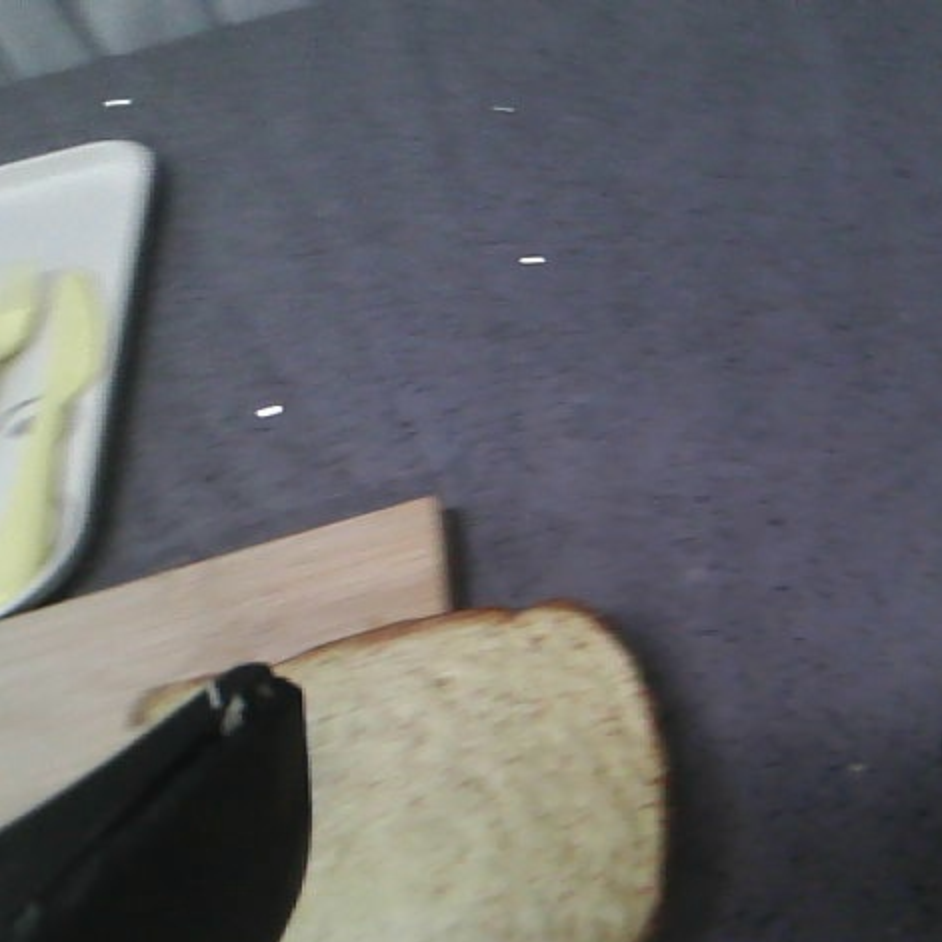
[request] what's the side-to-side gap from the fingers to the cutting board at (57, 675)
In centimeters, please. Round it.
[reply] Best guess: 18 centimeters to the left.
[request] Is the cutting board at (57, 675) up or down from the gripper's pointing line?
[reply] You'd move down.
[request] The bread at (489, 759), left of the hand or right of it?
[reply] Easy: left.
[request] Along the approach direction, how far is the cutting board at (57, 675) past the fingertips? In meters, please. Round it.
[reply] Roughly 0.17 meters.
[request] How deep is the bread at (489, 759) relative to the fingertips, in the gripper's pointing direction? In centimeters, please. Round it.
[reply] Estimated 12 centimeters.
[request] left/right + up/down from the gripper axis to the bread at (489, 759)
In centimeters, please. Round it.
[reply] Go 3 centimeters to the left and 10 centimeters down.
